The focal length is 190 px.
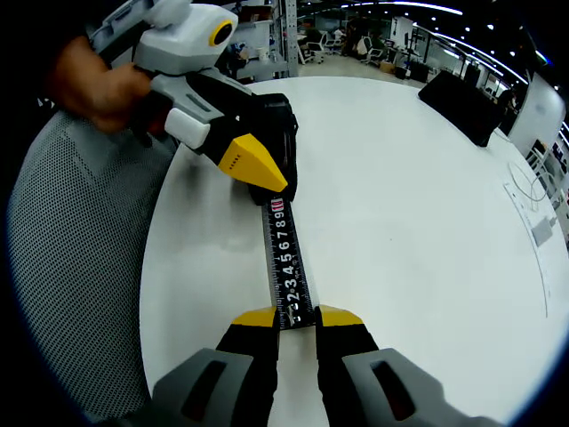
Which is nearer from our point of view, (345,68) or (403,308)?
(403,308)

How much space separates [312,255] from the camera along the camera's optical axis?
0.487 feet

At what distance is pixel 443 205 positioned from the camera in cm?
16.7

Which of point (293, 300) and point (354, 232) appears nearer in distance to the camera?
point (293, 300)

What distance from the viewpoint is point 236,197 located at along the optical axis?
0.607 feet

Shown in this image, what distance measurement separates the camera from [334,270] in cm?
14.1

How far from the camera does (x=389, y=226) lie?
15.8 cm

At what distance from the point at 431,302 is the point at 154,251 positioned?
0.878 ft

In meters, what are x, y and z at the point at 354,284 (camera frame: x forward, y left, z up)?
(0.133, -0.048, -0.051)

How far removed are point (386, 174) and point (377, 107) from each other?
203 millimetres

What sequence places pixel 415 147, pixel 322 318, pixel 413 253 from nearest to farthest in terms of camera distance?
1. pixel 322 318
2. pixel 413 253
3. pixel 415 147

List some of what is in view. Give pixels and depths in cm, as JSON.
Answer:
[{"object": "blade", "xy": [284, 258], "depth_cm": 13.6}, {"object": "case", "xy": [271, 116], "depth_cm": 12.6}]

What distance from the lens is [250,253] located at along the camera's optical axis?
15.2 cm

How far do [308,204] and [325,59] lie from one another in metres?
4.856

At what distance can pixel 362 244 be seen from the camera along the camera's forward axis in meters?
0.151

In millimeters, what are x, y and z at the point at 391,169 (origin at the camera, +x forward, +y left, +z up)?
(198, -119, 58)

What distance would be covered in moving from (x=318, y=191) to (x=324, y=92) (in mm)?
287

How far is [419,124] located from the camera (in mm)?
267
